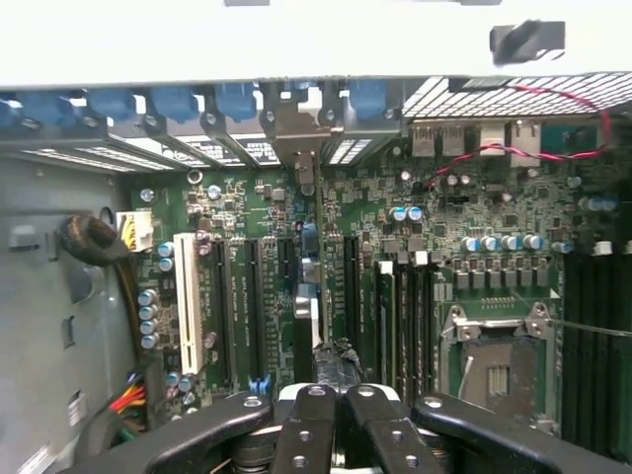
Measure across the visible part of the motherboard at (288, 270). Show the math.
Actual size ~ 27.5 cm
Opposite edges: (138, 264), (564, 282)
Size in the image = sqrt((564 - 138)**2 + (282 - 264)**2) = 426 px
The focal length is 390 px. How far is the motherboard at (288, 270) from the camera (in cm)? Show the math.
Distance = focal length * actual size / size in the image = 390 * 27.5 / 426 = 25.2 cm
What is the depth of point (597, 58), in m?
0.10
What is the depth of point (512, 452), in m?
0.08
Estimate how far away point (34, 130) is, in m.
0.13
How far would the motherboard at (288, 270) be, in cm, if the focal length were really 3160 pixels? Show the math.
Distance = focal length * actual size / size in the image = 3160 * 27.5 / 426 = 204.0 cm
